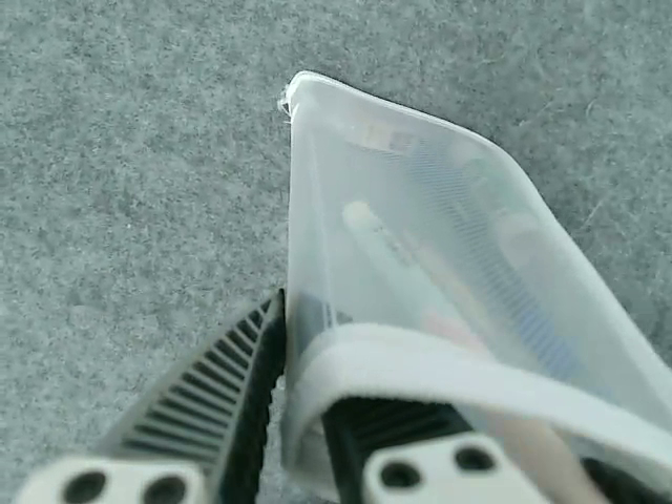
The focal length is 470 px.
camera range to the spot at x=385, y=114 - 281mm
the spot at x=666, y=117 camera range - 307mm
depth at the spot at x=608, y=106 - 302mm
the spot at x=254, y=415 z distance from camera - 94mm
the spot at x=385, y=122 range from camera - 279mm
